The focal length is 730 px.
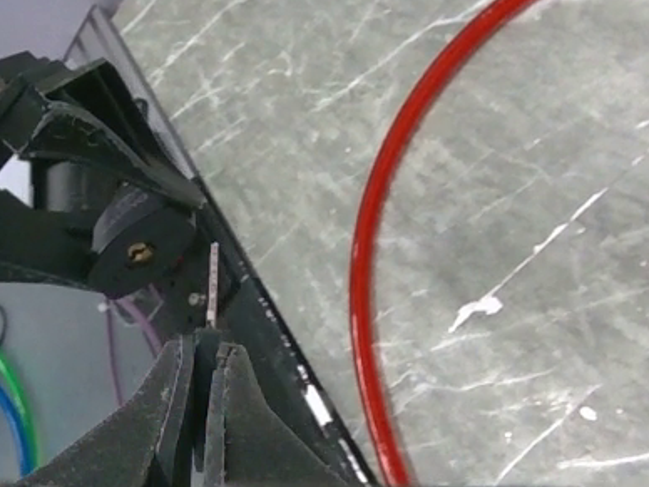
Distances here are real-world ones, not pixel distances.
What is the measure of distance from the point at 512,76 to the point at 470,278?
123 mm

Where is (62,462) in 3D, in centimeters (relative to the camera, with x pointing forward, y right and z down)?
(8.1, -3.0, 2.5)

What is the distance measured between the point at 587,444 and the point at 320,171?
0.26m

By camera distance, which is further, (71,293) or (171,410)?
(71,293)

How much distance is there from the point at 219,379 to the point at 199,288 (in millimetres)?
483

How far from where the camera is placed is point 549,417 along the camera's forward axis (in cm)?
40.6

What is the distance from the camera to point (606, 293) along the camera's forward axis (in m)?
0.40

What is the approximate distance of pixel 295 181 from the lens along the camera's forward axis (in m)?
0.55

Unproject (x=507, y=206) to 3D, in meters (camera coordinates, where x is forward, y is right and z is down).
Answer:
(0.440, 0.105, -0.021)

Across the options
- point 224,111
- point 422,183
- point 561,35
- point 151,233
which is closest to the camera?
point 151,233

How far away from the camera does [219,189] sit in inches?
23.71

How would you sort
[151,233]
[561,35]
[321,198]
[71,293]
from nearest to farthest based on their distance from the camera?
[151,233] < [561,35] < [321,198] < [71,293]

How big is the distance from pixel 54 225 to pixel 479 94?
0.27m

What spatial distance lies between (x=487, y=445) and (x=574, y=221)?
0.14 meters

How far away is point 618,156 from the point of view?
40.5cm

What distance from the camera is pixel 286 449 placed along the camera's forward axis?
0.287 ft

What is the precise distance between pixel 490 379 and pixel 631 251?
0.338 feet

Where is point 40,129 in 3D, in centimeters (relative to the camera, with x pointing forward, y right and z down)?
(24.1, -9.8, -3.9)

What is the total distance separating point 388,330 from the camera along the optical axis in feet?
1.57

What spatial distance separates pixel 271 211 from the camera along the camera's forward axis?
560 millimetres

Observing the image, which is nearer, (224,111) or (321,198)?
(321,198)

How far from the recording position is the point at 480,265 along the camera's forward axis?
44.5 centimetres

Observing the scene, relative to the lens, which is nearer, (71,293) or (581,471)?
(581,471)
